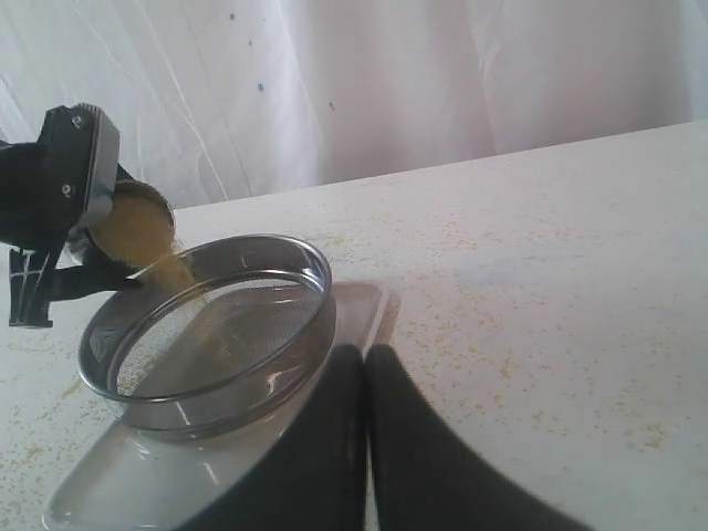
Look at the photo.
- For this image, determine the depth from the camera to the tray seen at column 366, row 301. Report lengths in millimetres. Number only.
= 493
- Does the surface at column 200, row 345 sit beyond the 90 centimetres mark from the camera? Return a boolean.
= False
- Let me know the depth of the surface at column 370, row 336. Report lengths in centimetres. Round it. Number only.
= 45
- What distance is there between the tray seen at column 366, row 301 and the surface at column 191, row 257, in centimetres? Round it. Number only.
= 17
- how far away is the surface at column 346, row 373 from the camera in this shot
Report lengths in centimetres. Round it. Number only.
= 10
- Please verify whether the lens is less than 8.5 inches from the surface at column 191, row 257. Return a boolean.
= False
